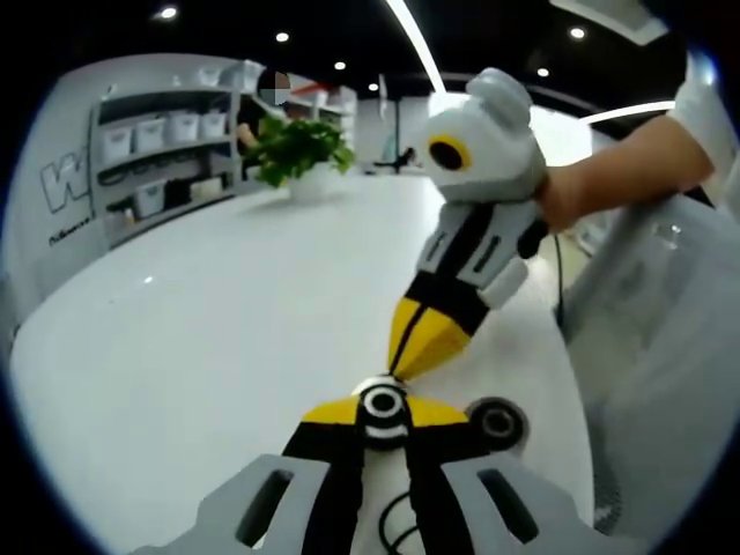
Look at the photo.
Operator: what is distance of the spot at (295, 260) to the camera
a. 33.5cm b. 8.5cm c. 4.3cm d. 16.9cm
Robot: a
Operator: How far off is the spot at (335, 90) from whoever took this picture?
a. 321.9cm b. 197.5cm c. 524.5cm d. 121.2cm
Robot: a
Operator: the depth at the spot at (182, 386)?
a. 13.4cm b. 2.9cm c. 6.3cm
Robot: a
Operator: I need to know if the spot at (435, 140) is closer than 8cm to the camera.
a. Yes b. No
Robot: b
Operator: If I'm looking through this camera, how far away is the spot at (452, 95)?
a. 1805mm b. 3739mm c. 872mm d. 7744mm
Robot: b
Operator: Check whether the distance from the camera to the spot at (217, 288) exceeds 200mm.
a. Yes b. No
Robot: a
